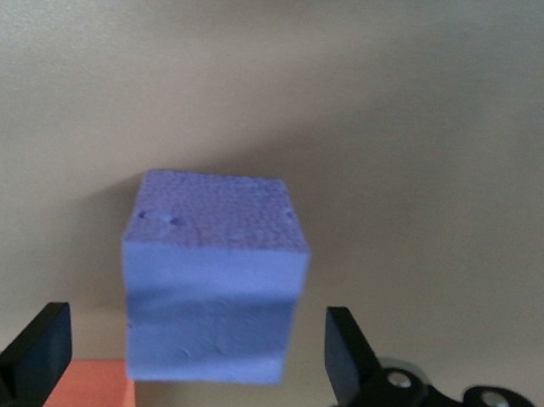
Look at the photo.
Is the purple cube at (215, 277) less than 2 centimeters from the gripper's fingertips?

No.

